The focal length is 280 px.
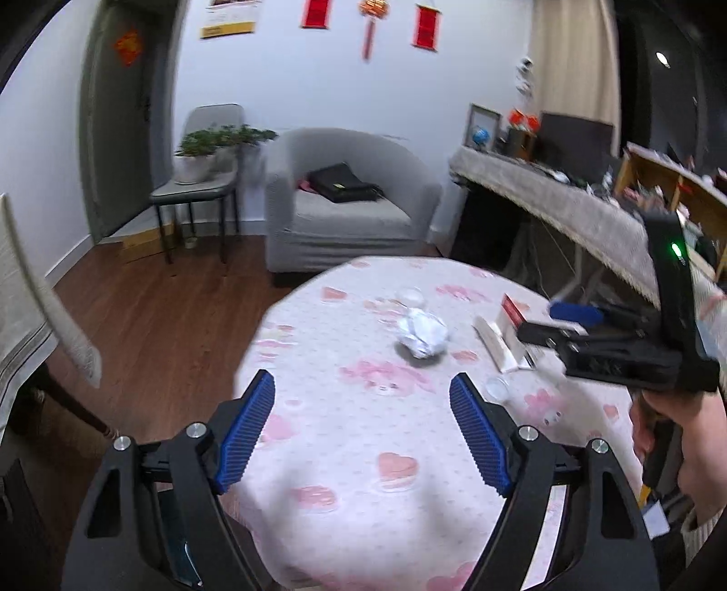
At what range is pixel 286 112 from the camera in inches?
48.36

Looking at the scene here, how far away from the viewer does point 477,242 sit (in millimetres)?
1576

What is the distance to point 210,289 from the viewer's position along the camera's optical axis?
3.742 feet

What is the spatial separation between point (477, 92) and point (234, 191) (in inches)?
61.82

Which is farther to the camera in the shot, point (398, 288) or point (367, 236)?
point (367, 236)

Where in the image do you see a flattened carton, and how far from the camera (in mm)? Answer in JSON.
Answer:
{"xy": [500, 339], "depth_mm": 284}

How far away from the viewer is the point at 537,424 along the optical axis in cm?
21.1

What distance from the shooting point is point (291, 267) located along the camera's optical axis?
1.114 metres

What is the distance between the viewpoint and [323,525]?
135 millimetres

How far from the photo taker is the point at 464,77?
1194 millimetres

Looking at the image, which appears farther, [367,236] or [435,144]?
[435,144]

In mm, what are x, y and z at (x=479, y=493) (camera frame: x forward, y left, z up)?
(159, -88, -144)

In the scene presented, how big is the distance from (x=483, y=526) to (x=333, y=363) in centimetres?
19.2

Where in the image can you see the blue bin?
[180,546]

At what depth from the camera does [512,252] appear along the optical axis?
1564 millimetres

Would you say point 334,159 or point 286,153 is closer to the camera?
point 286,153

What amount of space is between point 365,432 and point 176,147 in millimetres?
1775

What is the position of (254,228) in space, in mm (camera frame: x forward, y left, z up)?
(1598, 661, 447)

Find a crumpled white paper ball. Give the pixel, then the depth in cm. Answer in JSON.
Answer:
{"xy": [423, 337], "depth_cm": 25.1}

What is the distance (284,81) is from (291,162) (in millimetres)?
577
